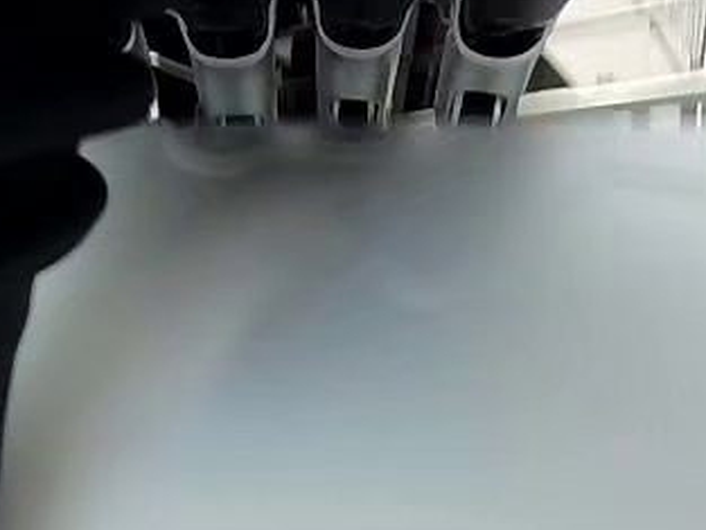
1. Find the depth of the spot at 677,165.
The spot at 677,165 is at a depth of 10.7 centimetres.
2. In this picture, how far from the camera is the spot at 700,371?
The camera is separated from the spot at 700,371 by 9.4 centimetres.
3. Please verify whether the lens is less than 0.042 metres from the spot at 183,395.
no
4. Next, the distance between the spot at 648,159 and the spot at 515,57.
A string stretched from the spot at 648,159 to the spot at 515,57 would measure 2.5 centimetres.
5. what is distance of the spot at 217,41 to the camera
The distance from the camera to the spot at 217,41 is 12.1 centimetres.
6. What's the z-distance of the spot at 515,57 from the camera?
The spot at 515,57 is at a depth of 11.4 centimetres.
